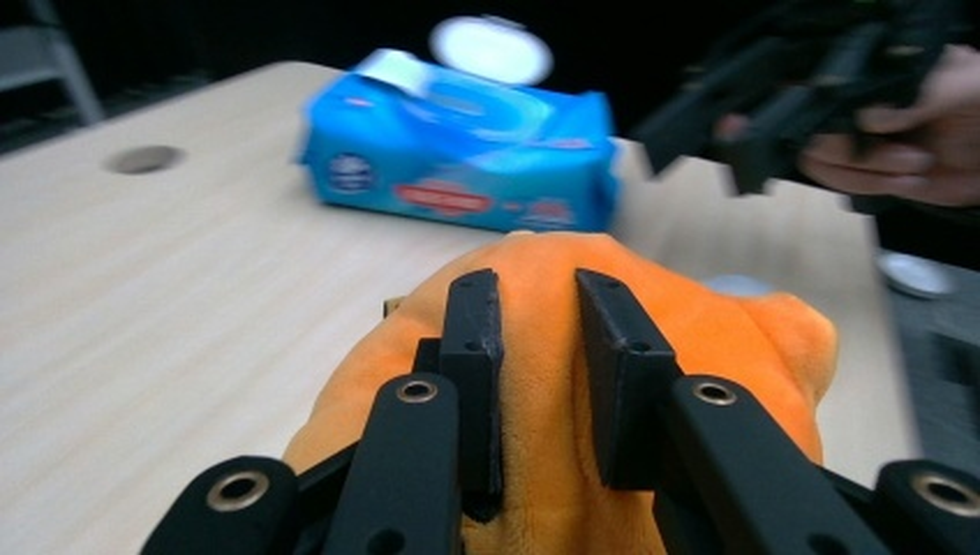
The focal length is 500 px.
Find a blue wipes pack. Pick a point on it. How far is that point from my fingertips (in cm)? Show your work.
Where the fingertips would meet: at (532, 311), depth ≈ 11.4 cm
Blue wipes pack: at (444, 144), depth ≈ 30.8 cm
Ahead = object depth - fingertip depth = 30.8 - 11.4 = 19.4 cm
Right of the fingertips ≈ -3.7 cm
Down from the fingertips ≈ -8.9 cm
Distance = √(ahead² + right² + down²) = √(19.4² + (-3.7)² + (-8.9)²) = 21.7 cm
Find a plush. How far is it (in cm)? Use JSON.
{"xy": [754, 341], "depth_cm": 9.8}
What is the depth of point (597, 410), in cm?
8.5
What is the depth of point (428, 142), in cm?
30.8
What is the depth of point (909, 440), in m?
0.231
